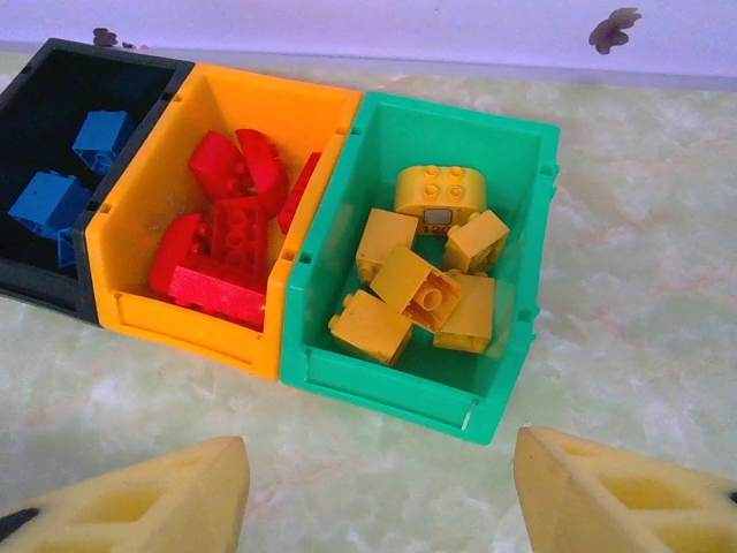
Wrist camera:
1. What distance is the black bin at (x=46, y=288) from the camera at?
28.1 centimetres
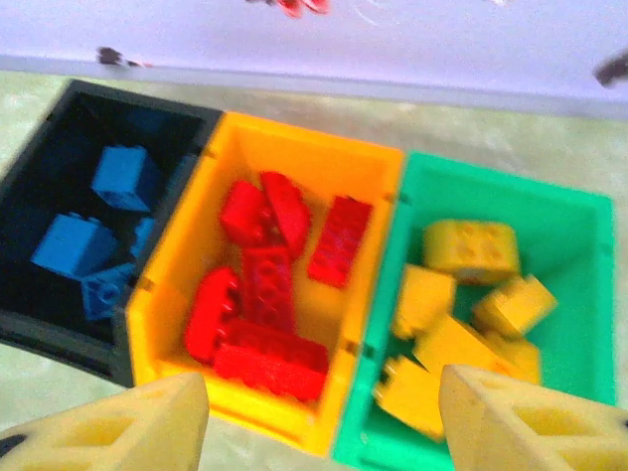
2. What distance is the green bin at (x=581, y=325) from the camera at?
20.3 centimetres
